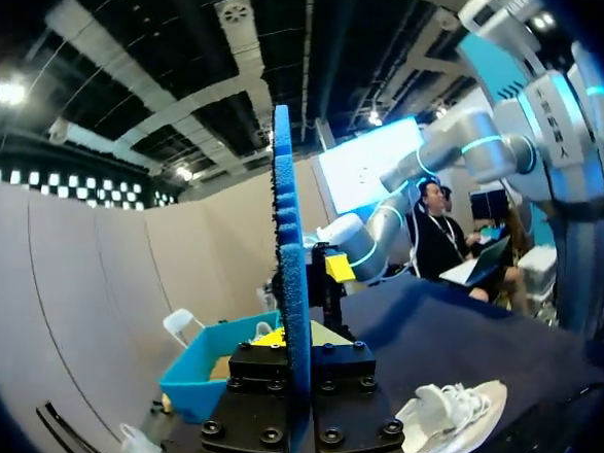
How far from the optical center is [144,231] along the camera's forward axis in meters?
1.980

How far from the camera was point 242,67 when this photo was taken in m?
3.497

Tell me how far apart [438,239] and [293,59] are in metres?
4.676

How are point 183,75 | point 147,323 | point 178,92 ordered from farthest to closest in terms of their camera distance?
point 178,92
point 183,75
point 147,323

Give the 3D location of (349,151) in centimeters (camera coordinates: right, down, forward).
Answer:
(44.8, -71.8, 196.7)

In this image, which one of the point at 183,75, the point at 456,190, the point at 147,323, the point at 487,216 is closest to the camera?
the point at 147,323

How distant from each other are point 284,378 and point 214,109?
239.60 inches

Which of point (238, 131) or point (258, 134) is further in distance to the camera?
point (258, 134)

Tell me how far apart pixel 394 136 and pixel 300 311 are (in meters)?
1.973

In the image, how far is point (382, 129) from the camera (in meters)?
1.718

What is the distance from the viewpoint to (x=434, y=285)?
2.529 feet

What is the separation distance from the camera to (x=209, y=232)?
2624 millimetres

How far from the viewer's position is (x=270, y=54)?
3.477m

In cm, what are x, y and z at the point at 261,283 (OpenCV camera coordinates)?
(-49.0, 69.0, 255.2)

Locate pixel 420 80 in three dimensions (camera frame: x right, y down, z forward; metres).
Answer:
(3.560, -4.539, 4.826)

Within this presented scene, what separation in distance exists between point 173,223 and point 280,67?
4.047 m

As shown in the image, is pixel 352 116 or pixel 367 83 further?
pixel 352 116

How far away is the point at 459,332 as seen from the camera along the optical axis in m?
0.421

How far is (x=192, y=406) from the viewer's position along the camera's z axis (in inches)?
12.87

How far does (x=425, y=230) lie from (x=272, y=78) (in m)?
4.801

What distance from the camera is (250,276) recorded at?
2.565 meters

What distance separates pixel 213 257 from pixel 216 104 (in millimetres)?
4162

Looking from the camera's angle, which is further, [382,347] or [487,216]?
[487,216]
